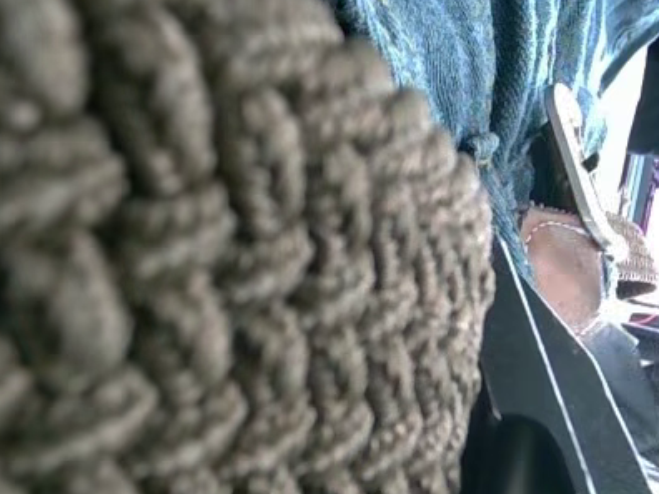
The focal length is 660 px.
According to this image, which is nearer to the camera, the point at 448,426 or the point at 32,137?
the point at 32,137

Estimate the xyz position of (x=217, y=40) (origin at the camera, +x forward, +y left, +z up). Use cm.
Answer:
(4.6, 0.8, 1.5)

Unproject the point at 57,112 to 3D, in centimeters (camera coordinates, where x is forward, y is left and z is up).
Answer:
(4.0, 1.7, 0.8)

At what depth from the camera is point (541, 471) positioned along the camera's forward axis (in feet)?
0.207

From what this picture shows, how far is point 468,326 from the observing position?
0.063 meters

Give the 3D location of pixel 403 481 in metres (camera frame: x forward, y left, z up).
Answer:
(0.058, -0.006, -0.021)

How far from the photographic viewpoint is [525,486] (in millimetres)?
63

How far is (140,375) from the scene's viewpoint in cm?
4.5

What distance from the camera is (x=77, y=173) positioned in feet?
0.136

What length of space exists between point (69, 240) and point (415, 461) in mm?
35

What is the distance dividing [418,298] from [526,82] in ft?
0.238

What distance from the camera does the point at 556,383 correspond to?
0.068 m

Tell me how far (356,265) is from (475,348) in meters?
0.017

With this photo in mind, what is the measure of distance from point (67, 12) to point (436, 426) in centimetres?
4.5

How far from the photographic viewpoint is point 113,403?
0.044m

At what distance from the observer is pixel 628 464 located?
6.5cm

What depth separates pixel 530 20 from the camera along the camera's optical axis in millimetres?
114
